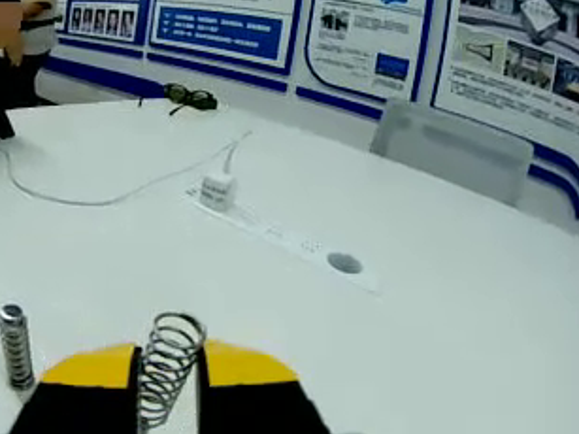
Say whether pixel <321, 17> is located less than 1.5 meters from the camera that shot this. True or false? False.
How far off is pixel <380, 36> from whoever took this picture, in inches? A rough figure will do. ~76 inches.
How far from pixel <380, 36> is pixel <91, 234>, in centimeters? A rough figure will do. ~198 centimeters.
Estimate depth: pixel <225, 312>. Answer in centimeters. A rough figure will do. ~31 centimeters.
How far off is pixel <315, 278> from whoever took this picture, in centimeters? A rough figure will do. ~39 centimeters.
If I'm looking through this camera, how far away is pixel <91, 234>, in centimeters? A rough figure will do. ~34 centimeters.
